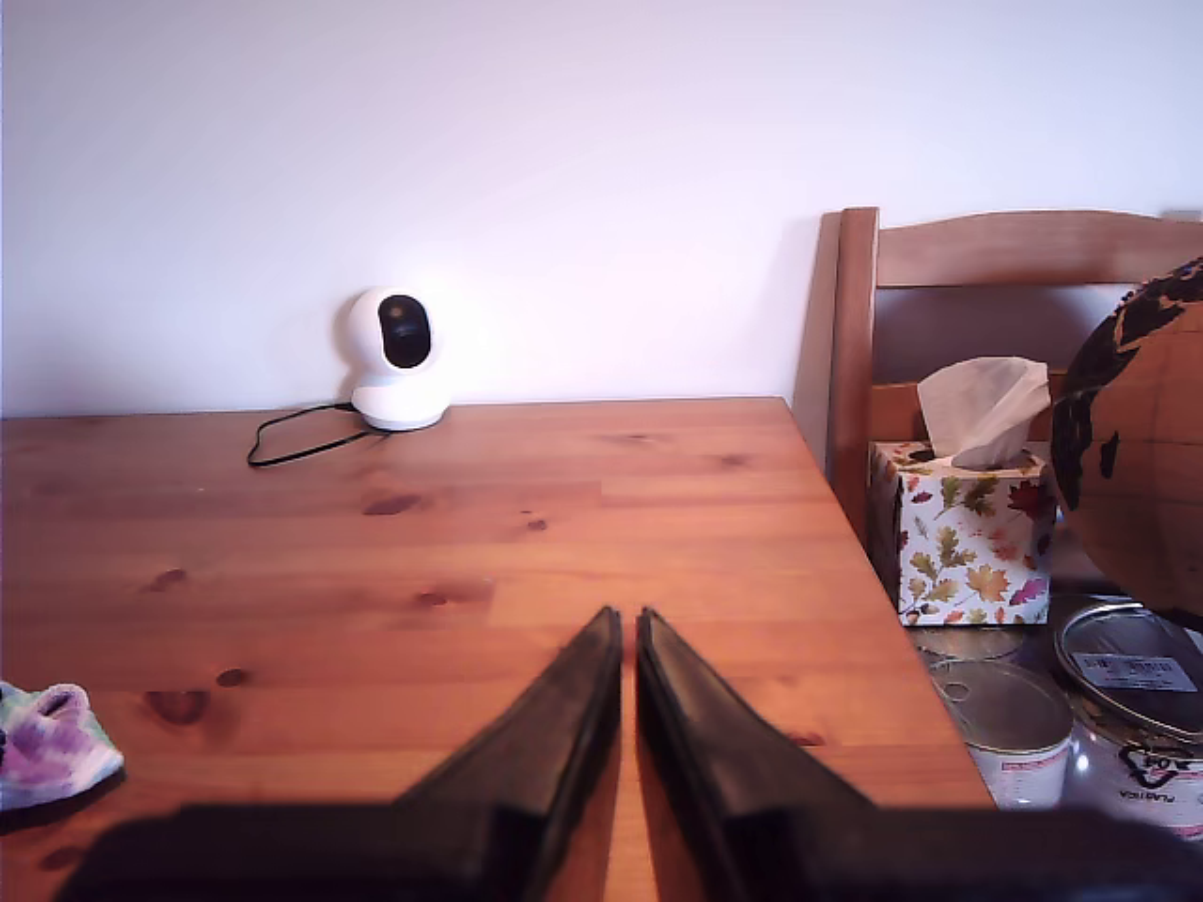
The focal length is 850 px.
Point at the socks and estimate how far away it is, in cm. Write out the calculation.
Position in the image: (53, 743)
Edge pixels: (62, 684), (62, 799)
Size in pixels = 799 - 684 = 115 px
Actual size ≈ 4.7 cm
Distance = focal length × actual size / size in pixels = 850 × 4.7 / 115 = 34.7 cm
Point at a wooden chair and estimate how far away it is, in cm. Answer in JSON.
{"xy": [1025, 250], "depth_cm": 73.1}
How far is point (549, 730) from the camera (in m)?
0.092
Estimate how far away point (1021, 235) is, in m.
0.727
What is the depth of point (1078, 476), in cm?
54.2
